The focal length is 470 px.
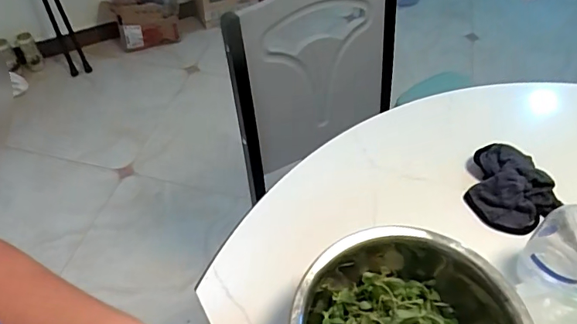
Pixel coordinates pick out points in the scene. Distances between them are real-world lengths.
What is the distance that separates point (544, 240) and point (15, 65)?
221.7 cm

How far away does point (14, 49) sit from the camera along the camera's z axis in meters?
2.08

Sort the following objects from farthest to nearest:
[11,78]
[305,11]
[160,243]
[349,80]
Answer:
[11,78] > [160,243] > [349,80] > [305,11]

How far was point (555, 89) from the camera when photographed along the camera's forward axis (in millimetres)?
844

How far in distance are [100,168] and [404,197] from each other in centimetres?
132.0

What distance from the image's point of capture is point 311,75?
945mm

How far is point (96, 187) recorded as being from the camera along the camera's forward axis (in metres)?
1.69

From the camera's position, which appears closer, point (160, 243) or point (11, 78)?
point (160, 243)

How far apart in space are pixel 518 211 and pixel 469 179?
0.277ft

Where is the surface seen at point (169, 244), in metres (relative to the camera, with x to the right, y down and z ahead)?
(-0.377, 0.261, 1.505)

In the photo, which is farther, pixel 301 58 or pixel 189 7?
pixel 189 7

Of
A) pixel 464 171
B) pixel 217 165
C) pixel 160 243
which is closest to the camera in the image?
pixel 464 171

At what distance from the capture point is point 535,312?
500 mm

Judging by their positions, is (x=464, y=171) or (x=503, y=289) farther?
(x=464, y=171)

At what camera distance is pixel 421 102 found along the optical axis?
84.6cm

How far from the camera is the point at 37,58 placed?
209.1 centimetres

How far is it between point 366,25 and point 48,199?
4.436ft

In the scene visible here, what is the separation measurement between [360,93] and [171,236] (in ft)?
2.74

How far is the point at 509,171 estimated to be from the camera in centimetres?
69.6

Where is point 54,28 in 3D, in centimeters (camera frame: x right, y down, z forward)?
(-104.5, -59.9, 211.6)

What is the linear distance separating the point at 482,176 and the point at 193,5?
1993 mm

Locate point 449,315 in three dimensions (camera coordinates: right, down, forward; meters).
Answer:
(0.199, 0.189, 0.579)

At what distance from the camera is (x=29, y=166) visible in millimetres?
1826
